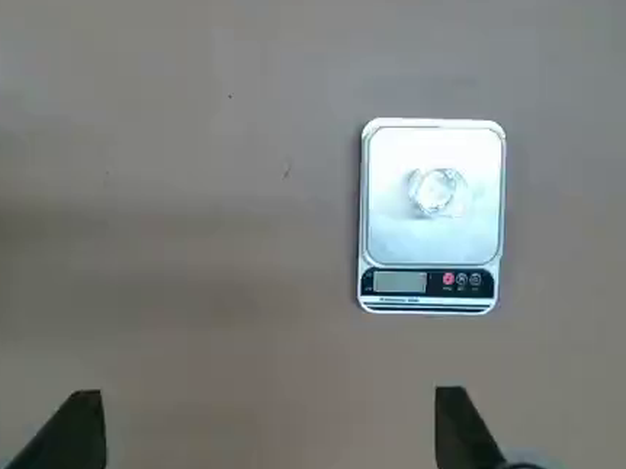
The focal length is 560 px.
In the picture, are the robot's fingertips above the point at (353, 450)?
Yes.
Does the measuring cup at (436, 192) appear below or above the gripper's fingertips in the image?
Above.
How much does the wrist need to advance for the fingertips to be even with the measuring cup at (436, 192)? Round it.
41 centimeters.
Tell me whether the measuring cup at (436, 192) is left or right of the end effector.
Right.
